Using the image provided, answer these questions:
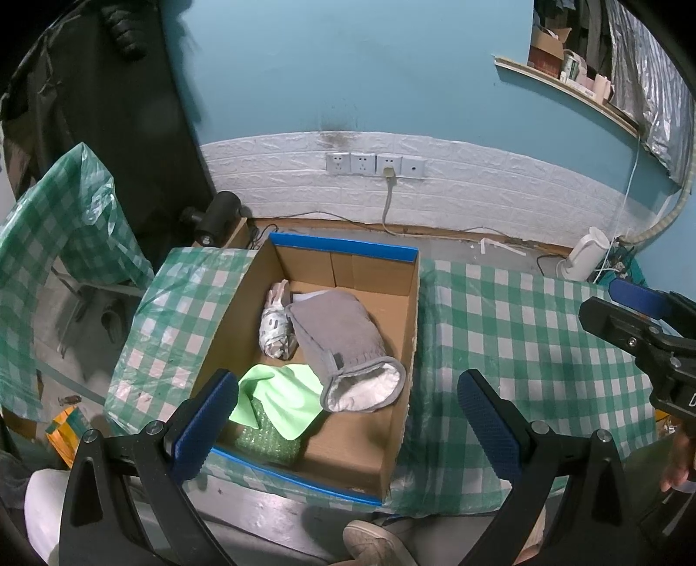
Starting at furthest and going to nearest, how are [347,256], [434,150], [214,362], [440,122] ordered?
[434,150] → [440,122] → [347,256] → [214,362]

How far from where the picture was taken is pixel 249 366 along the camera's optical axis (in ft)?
1.22

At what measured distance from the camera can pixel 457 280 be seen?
0.43m

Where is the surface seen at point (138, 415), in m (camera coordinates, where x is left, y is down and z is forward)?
(0.351, 0.206, 0.314)

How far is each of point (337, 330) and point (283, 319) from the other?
9.0cm

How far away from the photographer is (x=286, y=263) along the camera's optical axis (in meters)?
0.43

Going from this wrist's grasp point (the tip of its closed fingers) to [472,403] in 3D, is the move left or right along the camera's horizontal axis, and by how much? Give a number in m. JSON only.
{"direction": "right", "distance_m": 0.050}

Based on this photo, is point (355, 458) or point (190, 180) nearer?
point (355, 458)

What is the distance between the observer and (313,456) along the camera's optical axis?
296mm

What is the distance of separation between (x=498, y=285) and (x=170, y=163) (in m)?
0.98

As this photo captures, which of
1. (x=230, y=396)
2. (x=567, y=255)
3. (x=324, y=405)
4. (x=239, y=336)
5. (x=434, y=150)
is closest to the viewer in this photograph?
(x=230, y=396)

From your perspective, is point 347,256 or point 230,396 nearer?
point 230,396

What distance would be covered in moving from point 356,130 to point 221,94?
0.48 m

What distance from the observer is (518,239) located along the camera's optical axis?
96.0 centimetres

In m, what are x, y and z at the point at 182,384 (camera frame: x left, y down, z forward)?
(0.271, 0.151, 0.365)

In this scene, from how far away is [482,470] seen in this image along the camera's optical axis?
0.855 ft

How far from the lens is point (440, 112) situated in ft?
2.06

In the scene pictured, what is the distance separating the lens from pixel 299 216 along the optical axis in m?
1.06

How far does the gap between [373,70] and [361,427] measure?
834mm

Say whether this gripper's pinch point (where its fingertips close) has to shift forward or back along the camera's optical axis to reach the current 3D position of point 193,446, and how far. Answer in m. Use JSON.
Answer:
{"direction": "back", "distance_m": 0.067}

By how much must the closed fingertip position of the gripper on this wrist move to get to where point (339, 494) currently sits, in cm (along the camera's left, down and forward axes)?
(0.6, 14.4, 5.8)

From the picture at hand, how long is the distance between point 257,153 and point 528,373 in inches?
39.45

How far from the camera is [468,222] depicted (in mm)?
952

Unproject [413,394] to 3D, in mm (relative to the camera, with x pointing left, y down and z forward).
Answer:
(-91, 137, 338)

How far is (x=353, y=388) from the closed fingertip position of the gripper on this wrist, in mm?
165

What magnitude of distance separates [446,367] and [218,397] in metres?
0.32

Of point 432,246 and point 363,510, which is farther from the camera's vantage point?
point 432,246
